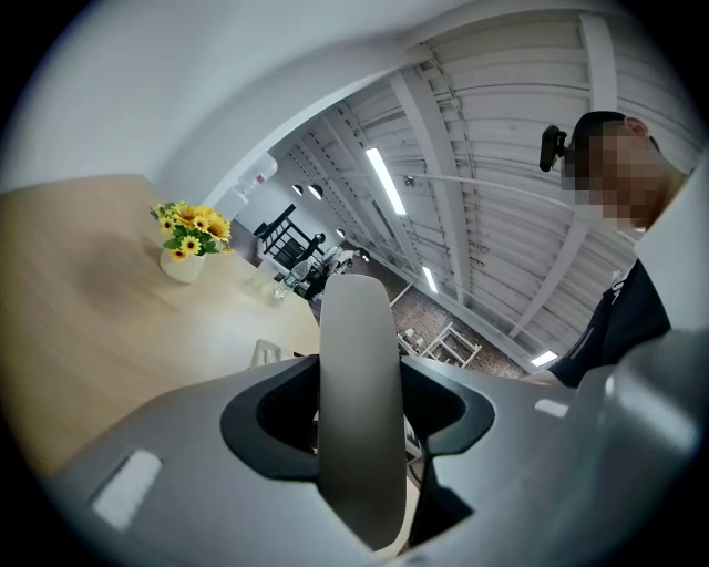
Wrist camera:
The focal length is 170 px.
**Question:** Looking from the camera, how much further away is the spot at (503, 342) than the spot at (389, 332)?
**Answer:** 11 ft

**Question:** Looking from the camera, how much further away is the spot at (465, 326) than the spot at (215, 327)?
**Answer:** 13 ft

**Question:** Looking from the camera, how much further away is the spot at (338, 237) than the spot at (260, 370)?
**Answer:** 18 ft

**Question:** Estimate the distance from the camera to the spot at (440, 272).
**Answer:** 15 ft

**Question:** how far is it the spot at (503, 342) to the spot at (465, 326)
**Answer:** 4 ft

